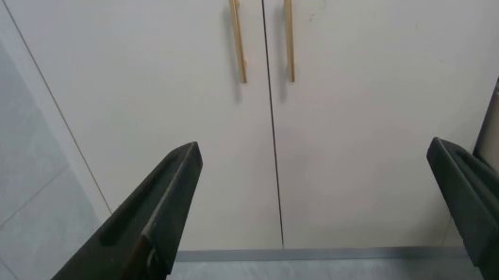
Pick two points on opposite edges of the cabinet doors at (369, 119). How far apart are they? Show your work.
True size ≈ 39.6 cm
Endpoints: (274, 119), (483, 119)
Size in pixels = 483 - 274 = 209 px
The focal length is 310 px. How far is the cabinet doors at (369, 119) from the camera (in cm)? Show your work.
Depth = focal length × true size / size in pixels = 310 × 39.6 / 209 = 58.7 cm
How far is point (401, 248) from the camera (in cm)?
85.8
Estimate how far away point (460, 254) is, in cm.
86.8
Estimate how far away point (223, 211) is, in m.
0.715
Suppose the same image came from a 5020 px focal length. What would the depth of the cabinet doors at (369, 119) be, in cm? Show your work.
Depth = focal length × true size / size in pixels = 5020 × 39.6 / 209 = 951.2 cm
